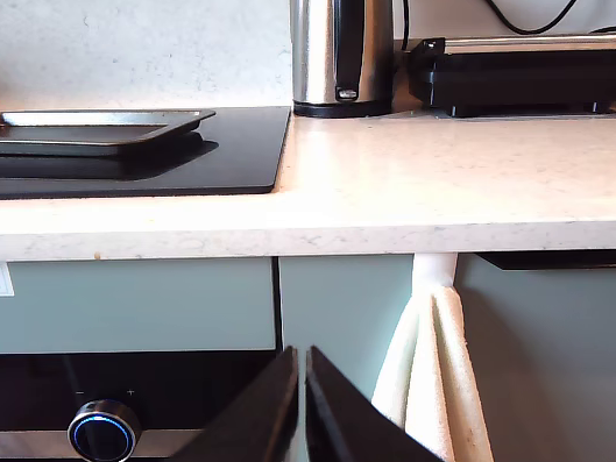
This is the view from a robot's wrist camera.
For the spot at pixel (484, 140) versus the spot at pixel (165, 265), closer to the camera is the spot at pixel (165, 265).
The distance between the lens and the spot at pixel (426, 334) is 0.352 meters.
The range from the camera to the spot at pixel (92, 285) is 0.355 meters.
